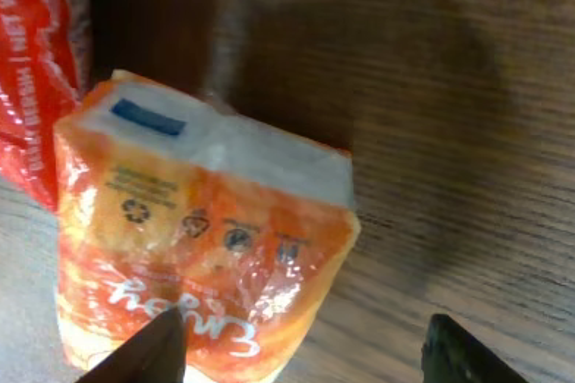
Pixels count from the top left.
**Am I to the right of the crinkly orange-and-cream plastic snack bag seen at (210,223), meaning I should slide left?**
yes

